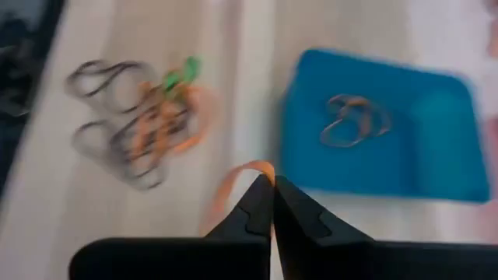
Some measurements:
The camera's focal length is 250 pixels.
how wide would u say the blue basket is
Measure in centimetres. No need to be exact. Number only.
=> 13
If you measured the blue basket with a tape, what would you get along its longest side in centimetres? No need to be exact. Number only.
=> 19
